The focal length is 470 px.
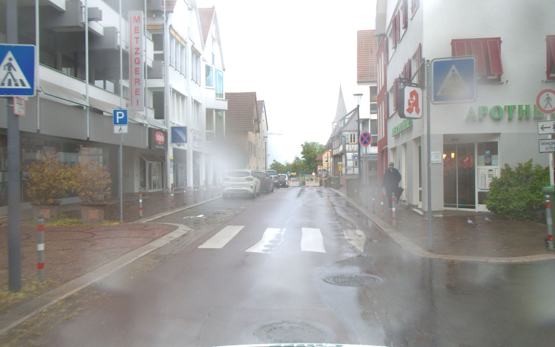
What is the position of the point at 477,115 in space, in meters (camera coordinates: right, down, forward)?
(5.85, -1.57, 13.96)

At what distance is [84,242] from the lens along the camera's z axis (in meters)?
9.75

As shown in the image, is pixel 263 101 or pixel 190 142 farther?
pixel 263 101

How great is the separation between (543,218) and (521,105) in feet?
22.4

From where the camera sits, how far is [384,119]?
26.4 meters

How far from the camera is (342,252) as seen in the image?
8.94 m

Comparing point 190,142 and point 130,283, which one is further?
point 190,142

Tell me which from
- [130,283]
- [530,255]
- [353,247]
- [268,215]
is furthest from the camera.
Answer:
[268,215]

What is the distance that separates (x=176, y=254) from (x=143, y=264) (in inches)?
38.4

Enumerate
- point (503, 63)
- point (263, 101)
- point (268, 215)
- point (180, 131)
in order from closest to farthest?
1. point (503, 63)
2. point (268, 215)
3. point (180, 131)
4. point (263, 101)

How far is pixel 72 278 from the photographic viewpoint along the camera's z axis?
252 inches

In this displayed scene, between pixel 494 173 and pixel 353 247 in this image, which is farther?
pixel 494 173

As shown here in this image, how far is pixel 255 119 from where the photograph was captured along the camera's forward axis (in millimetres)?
62859

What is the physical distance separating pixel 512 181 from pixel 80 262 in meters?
11.2

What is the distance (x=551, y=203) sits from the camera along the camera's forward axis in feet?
26.2

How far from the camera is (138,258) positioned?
8.07m

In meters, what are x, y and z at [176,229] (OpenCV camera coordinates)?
(-2.61, 1.39, 11.56)

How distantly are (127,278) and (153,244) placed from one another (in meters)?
2.74

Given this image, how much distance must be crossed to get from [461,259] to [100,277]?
5850 mm

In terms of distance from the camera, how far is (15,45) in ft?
18.1

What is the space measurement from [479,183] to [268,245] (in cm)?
824

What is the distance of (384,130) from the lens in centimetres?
2650

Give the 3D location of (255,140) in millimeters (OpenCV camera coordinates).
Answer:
(-3591, -3948, 63483)
